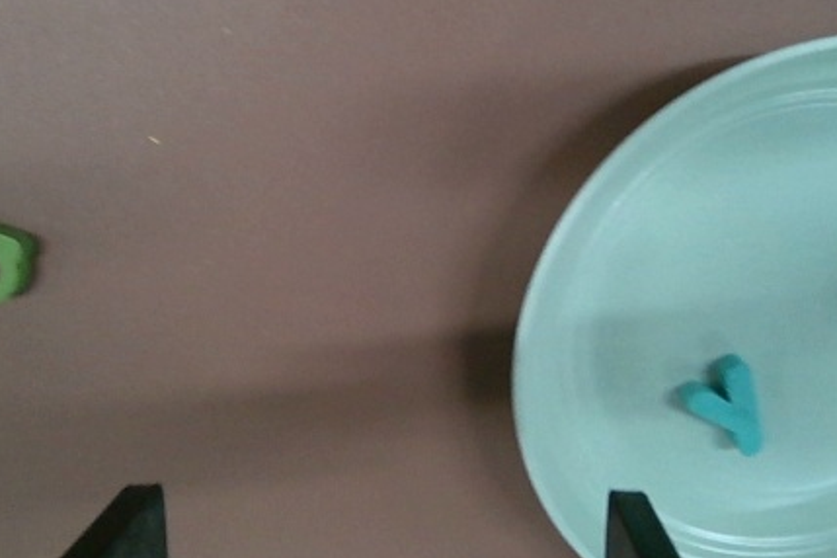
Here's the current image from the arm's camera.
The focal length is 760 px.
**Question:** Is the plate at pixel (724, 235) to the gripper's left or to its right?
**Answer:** Right

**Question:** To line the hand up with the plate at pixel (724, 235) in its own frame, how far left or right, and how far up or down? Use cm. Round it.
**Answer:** 10 centimeters to the right, then 5 centimeters up

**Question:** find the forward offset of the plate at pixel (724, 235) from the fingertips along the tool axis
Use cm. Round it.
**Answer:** 8 centimeters

